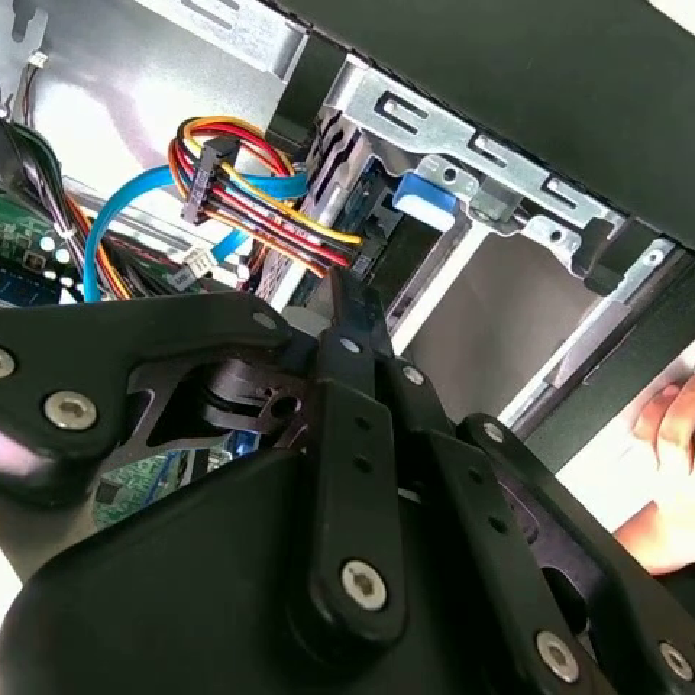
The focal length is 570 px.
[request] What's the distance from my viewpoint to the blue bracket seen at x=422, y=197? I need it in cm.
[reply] 14.8 cm.
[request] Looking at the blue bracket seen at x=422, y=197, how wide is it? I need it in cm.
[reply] 1.1 cm.
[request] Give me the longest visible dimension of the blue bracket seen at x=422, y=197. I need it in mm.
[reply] 17 mm.
